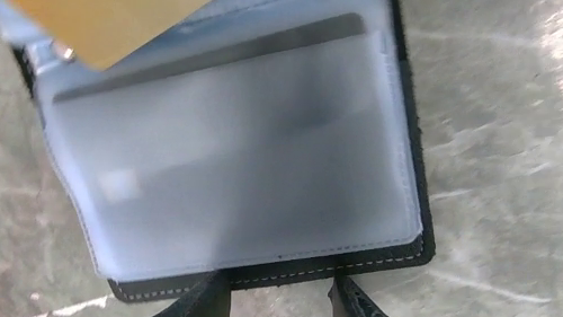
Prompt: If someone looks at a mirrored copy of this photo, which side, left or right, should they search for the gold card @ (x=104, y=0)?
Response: Right

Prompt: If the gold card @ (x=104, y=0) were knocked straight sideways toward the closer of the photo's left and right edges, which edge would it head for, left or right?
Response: Left

